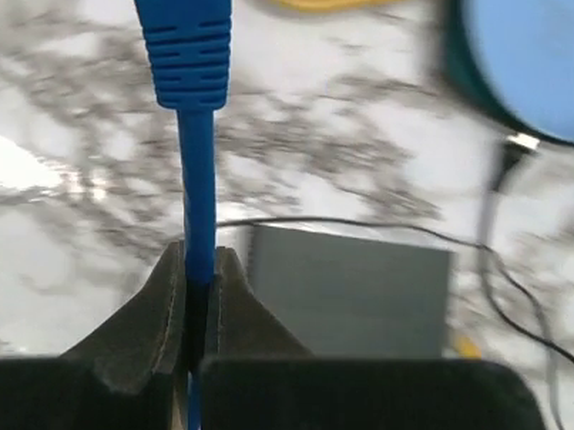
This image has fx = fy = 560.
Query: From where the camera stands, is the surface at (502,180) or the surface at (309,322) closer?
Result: surface at (309,322)
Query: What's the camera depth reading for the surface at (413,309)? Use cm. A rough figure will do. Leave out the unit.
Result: 42
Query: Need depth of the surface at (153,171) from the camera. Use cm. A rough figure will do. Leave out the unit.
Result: 38
